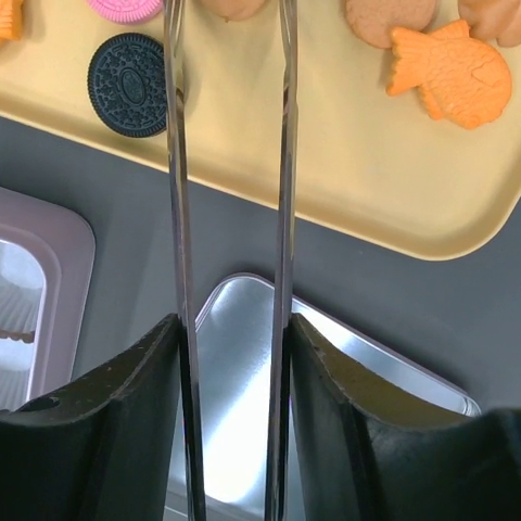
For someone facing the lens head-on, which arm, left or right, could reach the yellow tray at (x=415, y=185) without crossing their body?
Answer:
left
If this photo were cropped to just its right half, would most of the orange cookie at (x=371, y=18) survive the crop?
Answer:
yes
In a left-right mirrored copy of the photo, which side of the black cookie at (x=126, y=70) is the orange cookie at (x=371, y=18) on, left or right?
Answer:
left
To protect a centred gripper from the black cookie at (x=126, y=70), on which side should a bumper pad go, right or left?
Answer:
left
